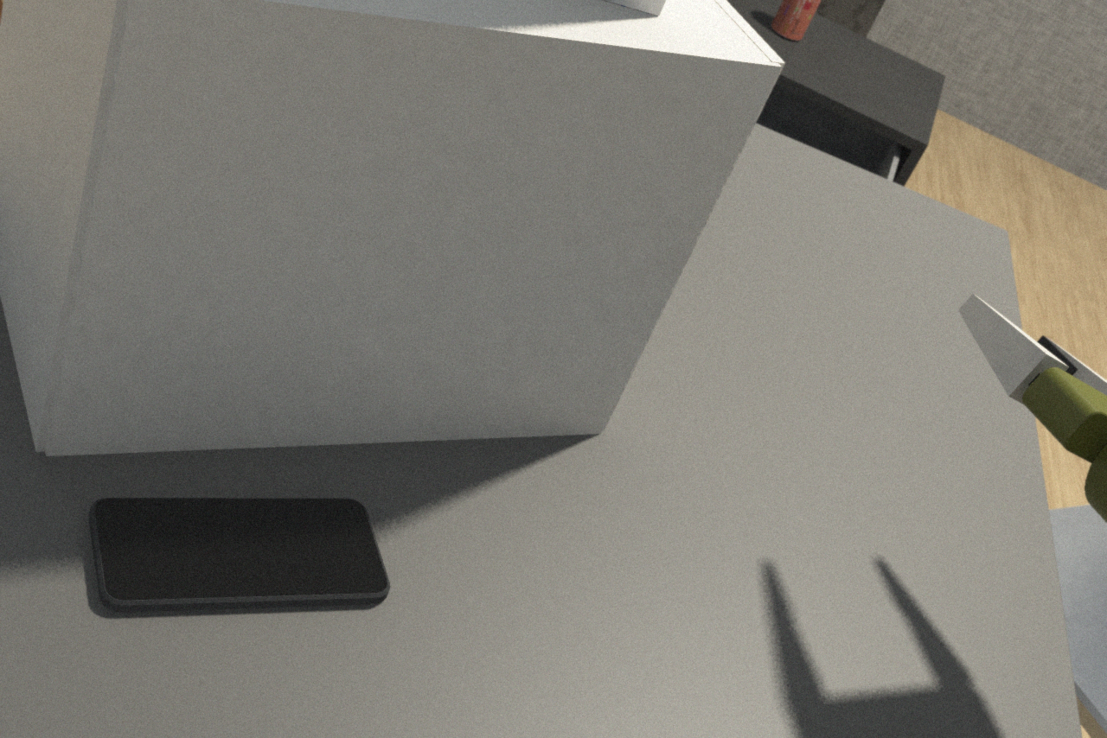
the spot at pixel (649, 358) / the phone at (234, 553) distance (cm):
37.1
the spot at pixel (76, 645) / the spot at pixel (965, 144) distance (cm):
363.5
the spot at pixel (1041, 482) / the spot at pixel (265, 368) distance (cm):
59.2
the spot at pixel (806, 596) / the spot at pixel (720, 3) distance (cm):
35.0
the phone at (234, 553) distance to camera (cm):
71.5
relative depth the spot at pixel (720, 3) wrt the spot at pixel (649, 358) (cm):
-19.9
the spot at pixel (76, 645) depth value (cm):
65.1
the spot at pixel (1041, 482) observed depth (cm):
104.4
